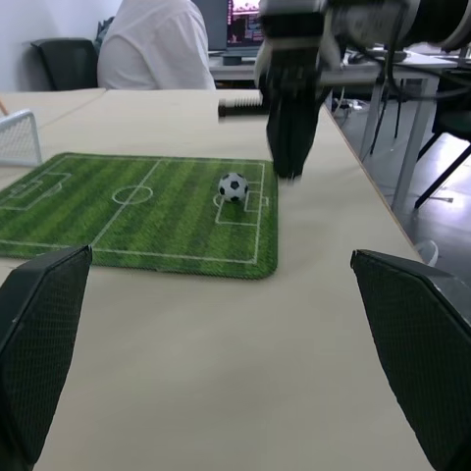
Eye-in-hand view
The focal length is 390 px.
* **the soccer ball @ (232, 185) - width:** 2cm
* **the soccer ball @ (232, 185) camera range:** 30cm
